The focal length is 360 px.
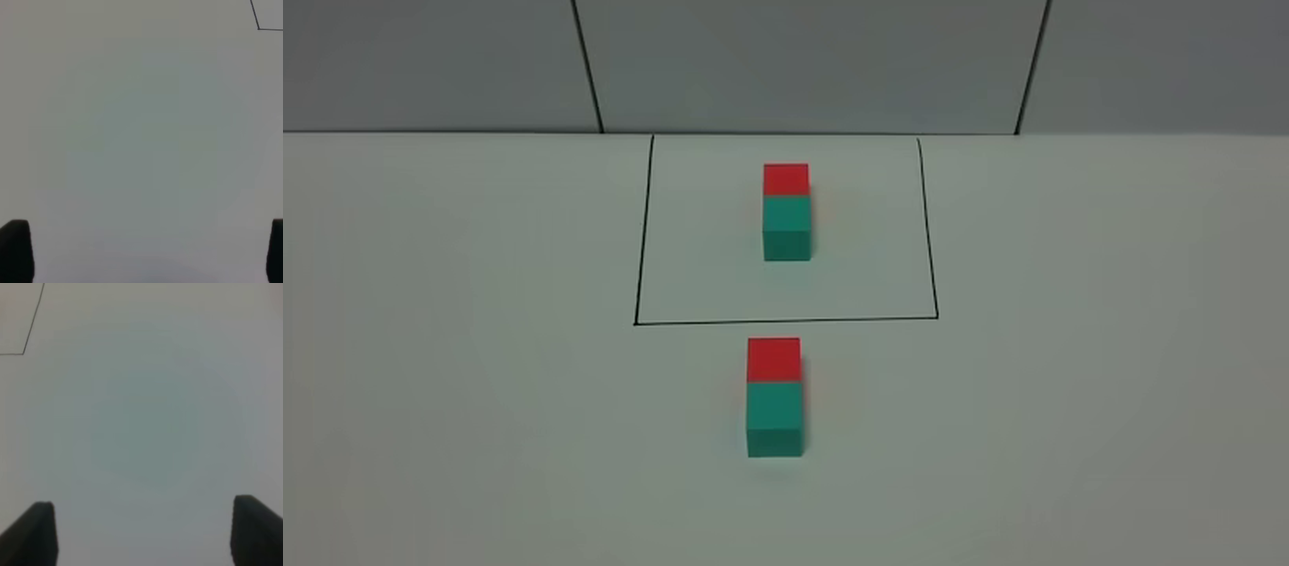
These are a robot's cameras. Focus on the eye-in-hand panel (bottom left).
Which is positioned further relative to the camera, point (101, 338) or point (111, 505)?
point (101, 338)

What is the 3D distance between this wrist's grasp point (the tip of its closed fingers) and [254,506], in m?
0.04

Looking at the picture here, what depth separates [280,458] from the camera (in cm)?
42.2

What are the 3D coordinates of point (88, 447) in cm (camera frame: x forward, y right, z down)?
(43.3, -6.4, 2.8)

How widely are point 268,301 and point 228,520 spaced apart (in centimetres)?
40.4

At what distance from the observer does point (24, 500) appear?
391mm

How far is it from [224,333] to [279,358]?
91mm

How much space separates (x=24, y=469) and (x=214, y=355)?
0.31 metres

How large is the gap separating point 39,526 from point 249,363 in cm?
47.4

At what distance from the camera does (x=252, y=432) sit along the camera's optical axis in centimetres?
44.5

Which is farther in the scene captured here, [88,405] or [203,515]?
[88,405]

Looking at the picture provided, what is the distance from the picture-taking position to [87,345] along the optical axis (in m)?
0.55

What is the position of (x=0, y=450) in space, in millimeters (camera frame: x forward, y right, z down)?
(431, -170, 32)

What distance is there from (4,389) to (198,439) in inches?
10.74

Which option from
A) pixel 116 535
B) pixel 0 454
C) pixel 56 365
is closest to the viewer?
pixel 116 535

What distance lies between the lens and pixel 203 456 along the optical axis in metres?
0.42

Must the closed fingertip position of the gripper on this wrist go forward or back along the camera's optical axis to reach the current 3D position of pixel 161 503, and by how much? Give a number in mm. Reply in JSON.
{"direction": "forward", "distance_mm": 268}

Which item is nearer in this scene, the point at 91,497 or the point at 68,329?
the point at 91,497

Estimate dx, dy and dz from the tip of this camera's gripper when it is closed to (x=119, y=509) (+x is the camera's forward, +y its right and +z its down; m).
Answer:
(0.264, -0.022, 0.061)

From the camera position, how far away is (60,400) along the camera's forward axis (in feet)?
1.58

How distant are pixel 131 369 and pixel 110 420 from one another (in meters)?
0.10

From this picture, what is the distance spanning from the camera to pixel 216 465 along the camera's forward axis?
0.42 metres

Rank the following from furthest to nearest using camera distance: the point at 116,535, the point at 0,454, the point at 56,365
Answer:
the point at 56,365
the point at 0,454
the point at 116,535

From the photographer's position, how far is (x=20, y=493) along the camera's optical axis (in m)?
0.40

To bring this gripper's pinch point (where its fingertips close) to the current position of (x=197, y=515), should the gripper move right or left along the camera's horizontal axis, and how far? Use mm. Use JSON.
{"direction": "right", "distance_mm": 60}

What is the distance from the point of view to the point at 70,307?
0.61 meters

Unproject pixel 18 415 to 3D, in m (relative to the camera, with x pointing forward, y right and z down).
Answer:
(0.465, -0.160, -0.012)
